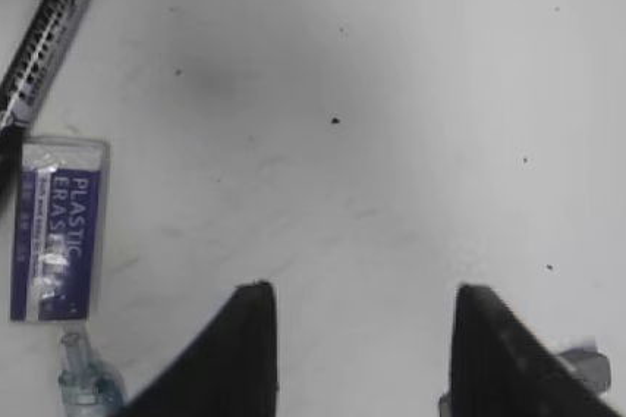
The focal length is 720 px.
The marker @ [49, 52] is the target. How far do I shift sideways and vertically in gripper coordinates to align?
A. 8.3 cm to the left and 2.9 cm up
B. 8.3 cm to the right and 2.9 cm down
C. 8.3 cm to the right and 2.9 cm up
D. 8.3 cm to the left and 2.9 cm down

A

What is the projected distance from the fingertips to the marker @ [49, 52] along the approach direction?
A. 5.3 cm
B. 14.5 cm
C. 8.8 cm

C

